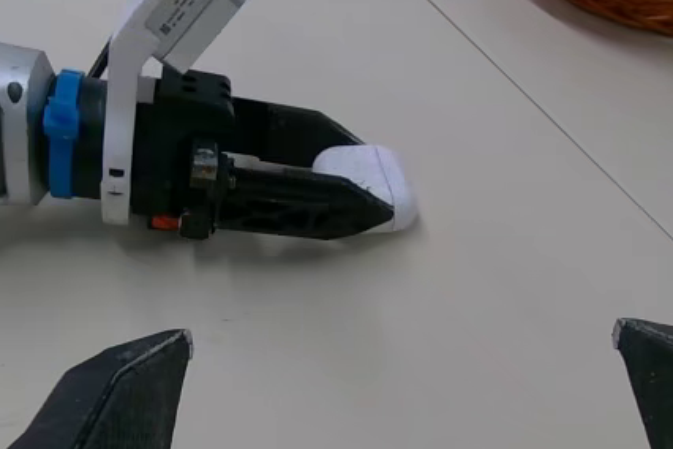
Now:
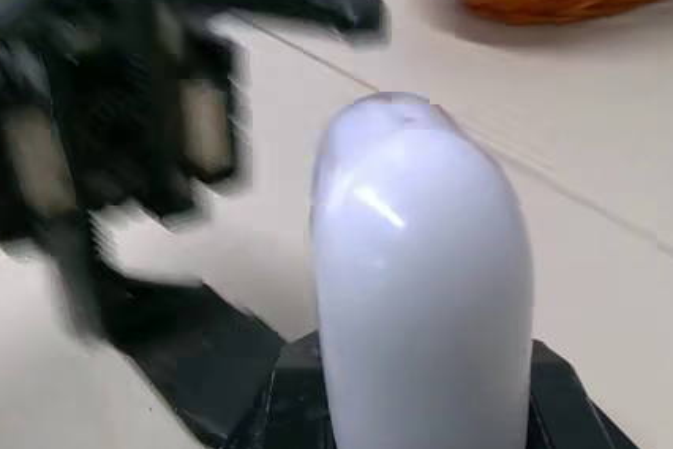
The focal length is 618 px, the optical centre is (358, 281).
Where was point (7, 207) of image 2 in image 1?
moved
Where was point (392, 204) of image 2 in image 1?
moved
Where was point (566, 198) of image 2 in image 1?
[589, 167]
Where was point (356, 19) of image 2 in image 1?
moved
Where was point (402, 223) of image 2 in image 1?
moved
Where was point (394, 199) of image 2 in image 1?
moved
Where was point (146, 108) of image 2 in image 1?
out of view
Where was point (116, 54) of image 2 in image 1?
out of view
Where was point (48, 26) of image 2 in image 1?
out of view
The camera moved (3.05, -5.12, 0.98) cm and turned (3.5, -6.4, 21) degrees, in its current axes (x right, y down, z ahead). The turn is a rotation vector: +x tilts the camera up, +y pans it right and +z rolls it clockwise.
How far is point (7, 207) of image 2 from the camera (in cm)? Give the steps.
In image 1: it moved, so can't triangulate
Depth ≈ 13.6 cm
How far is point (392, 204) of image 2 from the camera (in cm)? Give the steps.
In image 1: it moved, so can't triangulate
Depth ≈ 6.1 cm
